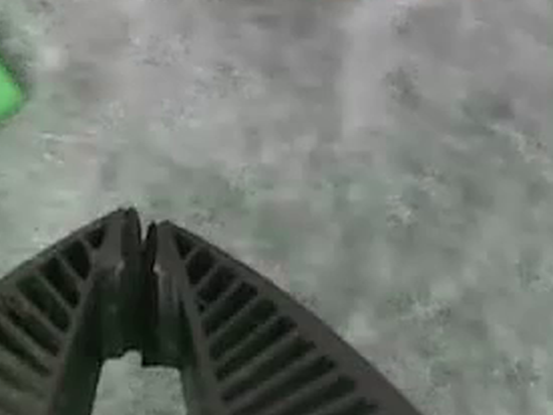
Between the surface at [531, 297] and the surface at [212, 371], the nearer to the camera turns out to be the surface at [212, 371].
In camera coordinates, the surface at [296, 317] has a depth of 108 millimetres.
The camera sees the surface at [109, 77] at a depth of 144 millimetres.
